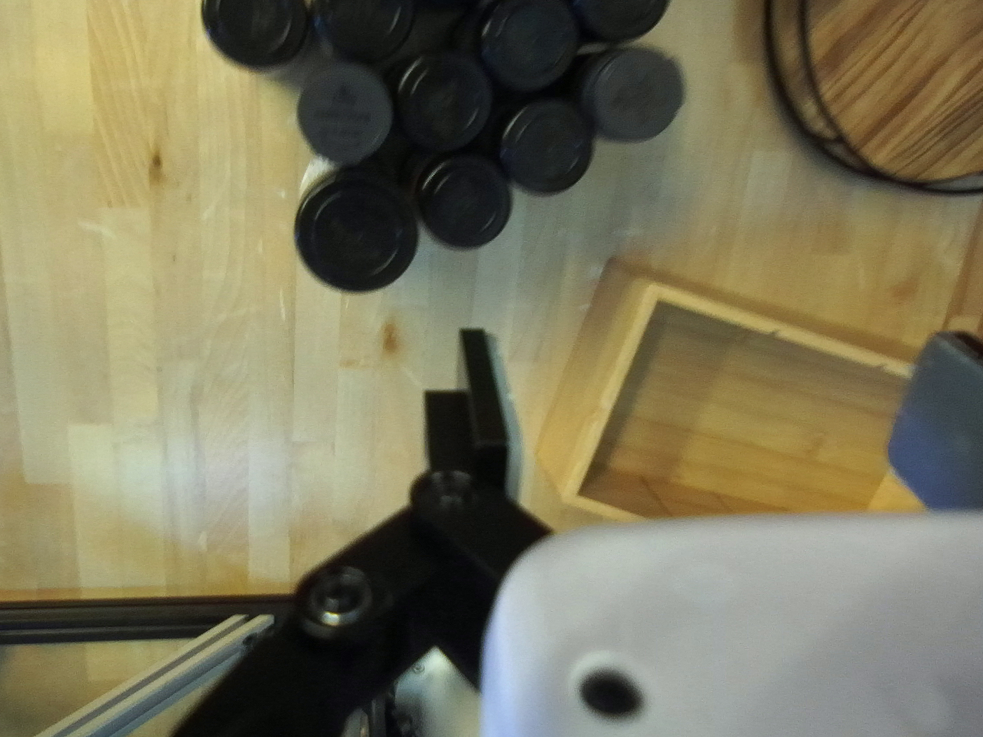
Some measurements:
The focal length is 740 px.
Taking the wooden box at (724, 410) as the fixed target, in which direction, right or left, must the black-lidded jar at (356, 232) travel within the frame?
right

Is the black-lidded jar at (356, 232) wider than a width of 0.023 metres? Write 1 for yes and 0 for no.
1

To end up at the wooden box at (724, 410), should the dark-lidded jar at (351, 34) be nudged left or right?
right

